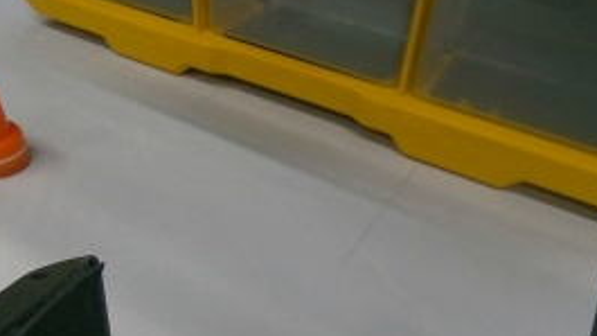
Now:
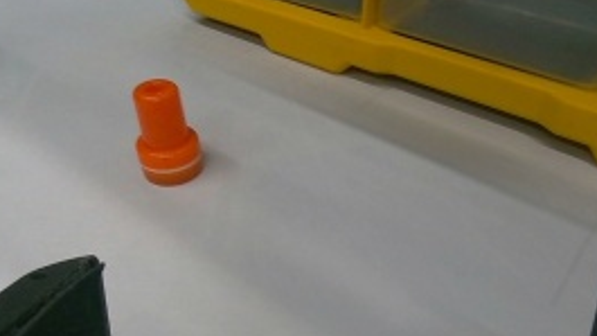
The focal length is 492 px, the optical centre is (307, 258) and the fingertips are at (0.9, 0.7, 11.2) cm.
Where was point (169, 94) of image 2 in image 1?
out of view
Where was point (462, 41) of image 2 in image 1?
[287, 44]
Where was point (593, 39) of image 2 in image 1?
[395, 43]
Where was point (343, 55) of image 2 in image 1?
[181, 56]
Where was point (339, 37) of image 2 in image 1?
[173, 39]
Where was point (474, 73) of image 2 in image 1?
[293, 72]
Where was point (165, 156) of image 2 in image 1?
out of view
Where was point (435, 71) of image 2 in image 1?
[262, 70]
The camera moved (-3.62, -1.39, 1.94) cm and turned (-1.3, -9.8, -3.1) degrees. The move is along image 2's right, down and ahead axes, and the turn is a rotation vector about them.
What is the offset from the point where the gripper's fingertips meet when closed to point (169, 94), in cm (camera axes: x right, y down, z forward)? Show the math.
In image 1: out of view, so can't triangulate
Estimated depth ≈ 18.5 cm
Right of the camera = (x - centre x) · depth / focal length = (169 - 307) · 18.5 / 492 = -5.2 cm
Down from the camera = (y - centre y) · depth / focal length = (94 - 258) · 18.5 / 492 = -6.2 cm
Offset = (right, down, depth) - fingertips = (-5.2, -6.2, 18.5) - (0.9, 0.7, 11.2) = (-6.1, -6.9, 7.3) cm
Is that point where the fingertips would close? no
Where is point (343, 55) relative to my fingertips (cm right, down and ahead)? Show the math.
In image 1: (181, 56)
Lens distortion: small
Corrected for the turn = (181, 56) rotated by (1.3, 9.8, 3.1) degrees = (278, 44)
Disparity in x = 278 - 343 = -65 px
Pixels from centre = 278 - 307 = -29 px
Depth = (focal length · move right - pixels from centre · move ahead) / disparity = (492 · (-3.62) - (-29) · 1.94) / (-65) = (-1781.04 - (-56.26)) / (-65) = -1724.78 / (-65) = 26.5 cm
Right of the camera = (x - centre x) · depth / focal length = (343 - 307) · 26.5 / 492 = 1.9 cm
Down from the camera = (y - centre y) · depth / focal length = (55 - 258) · 26.5 / 492 = -10.9 cm
Offset = (right, down, depth) - fingertips = (1.9, -10.9, 26.5) - (0.9, 0.7, 11.2) = (1.0, -11.6, 15.3) cm
Is that point where the fingertips would close? no
